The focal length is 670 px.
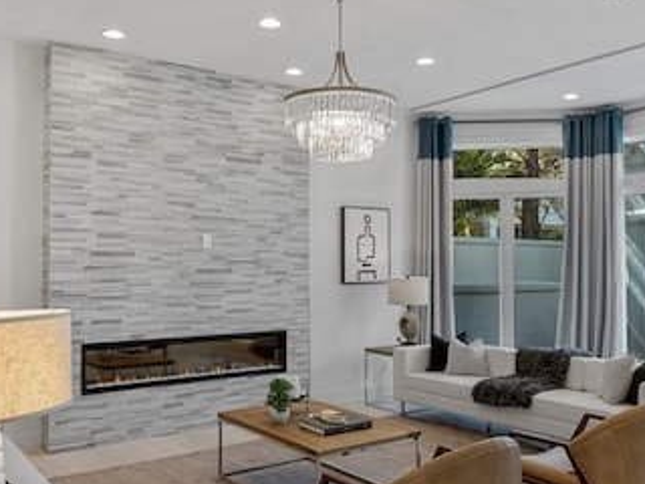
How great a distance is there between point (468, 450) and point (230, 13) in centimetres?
339

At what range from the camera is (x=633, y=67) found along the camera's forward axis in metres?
5.57

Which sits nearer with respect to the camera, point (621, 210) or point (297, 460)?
point (297, 460)

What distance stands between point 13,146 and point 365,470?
3.61 m

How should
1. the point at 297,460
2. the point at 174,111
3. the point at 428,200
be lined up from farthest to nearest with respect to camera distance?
the point at 428,200 > the point at 174,111 > the point at 297,460

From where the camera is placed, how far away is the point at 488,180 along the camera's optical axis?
298 inches

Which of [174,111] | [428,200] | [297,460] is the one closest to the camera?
[297,460]

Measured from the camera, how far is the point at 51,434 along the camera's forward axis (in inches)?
203

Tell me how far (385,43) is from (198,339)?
2.94 metres

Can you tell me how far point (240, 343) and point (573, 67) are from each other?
380 cm

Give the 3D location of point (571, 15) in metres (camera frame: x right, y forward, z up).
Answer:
(1.68, 4.48, 1.52)

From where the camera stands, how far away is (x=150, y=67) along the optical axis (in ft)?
18.9

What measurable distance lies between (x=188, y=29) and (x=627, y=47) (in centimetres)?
332

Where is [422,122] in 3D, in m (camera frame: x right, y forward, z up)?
(1.13, 7.47, 1.33)

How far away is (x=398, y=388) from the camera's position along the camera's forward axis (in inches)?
239

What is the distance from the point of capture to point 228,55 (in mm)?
5557

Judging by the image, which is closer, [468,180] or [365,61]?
[365,61]

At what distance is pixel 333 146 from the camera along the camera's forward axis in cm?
406

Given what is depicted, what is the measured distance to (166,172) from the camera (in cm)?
578

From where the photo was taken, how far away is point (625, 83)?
19.8 feet

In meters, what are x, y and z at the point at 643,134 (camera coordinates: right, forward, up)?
(3.27, 6.64, 1.09)

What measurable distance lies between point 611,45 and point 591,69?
600 mm

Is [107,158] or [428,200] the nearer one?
[107,158]
